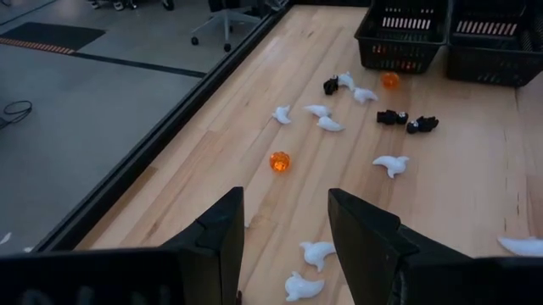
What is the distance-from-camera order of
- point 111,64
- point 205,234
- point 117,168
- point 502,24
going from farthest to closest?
point 111,64 > point 502,24 > point 117,168 > point 205,234

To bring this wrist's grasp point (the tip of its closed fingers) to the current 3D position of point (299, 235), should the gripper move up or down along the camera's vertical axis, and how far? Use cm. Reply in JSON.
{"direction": "down", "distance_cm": 5.5}

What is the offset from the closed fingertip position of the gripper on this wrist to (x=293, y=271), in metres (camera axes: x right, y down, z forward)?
(0.007, 0.079, 0.121)

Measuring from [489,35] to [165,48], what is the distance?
260.6 centimetres

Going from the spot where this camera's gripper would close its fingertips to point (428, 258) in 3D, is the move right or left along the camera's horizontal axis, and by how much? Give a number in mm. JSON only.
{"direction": "right", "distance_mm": 23}

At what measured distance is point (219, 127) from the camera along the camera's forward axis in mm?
366

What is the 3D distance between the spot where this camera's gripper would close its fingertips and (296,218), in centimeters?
16.0

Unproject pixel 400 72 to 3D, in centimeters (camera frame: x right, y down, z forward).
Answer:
(18.4, -11.9, 39.3)

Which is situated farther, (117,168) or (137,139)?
(137,139)

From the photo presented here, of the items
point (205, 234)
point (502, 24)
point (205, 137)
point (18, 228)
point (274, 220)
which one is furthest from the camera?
point (18, 228)

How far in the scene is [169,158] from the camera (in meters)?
0.341

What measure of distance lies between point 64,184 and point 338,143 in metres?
1.764

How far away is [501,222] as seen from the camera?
0.770 ft

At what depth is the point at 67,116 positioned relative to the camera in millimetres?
1978

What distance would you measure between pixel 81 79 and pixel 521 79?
9.330 ft

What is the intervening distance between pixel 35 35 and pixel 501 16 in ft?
14.153

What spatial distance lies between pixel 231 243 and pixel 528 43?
494mm

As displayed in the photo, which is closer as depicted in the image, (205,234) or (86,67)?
(205,234)

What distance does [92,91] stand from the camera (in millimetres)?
2161

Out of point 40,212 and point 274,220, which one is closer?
point 274,220

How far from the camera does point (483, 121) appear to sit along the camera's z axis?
12.31 inches

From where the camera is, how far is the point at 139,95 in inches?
80.45

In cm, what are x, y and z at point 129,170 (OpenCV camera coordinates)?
(-16.7, 1.8, 31.6)

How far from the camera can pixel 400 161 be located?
0.926ft

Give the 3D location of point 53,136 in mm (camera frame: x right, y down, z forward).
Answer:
(-1484, -124, 1838)

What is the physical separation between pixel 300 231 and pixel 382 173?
0.106m

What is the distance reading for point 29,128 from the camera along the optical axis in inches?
76.70
